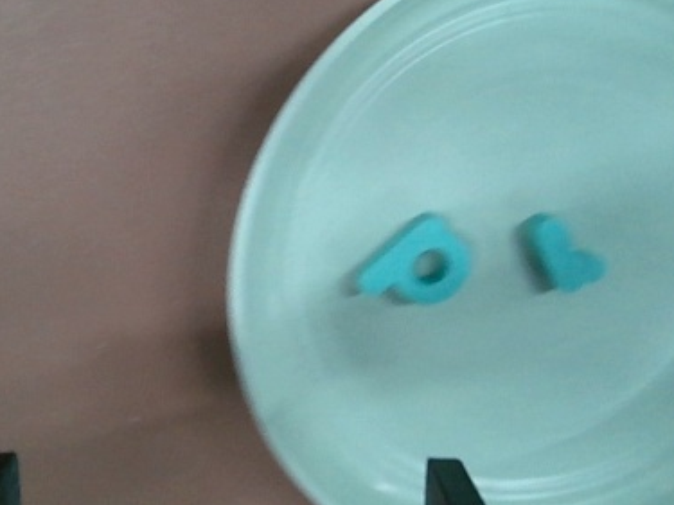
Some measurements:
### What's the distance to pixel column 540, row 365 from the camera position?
23.5 centimetres.

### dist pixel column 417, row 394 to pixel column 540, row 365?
4.1 centimetres.

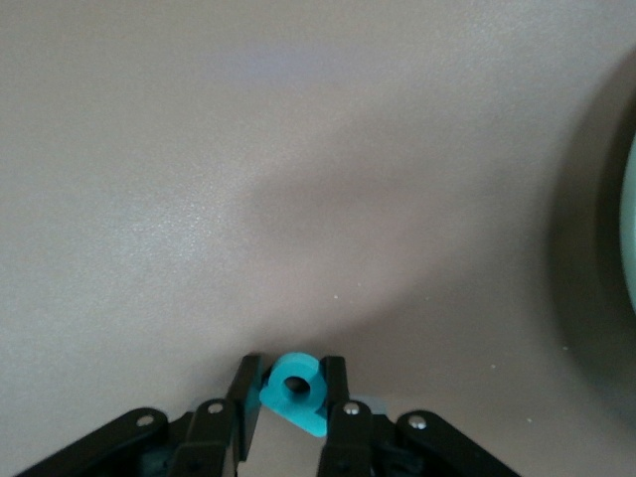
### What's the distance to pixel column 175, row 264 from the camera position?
15.4 centimetres.

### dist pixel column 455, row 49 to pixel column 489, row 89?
2.0 centimetres.

